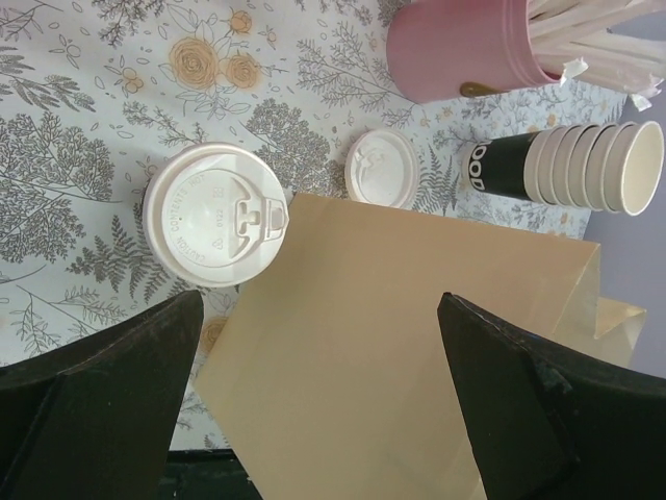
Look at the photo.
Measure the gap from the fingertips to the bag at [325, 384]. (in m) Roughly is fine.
0.13 metres
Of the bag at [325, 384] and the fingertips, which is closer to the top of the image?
the fingertips
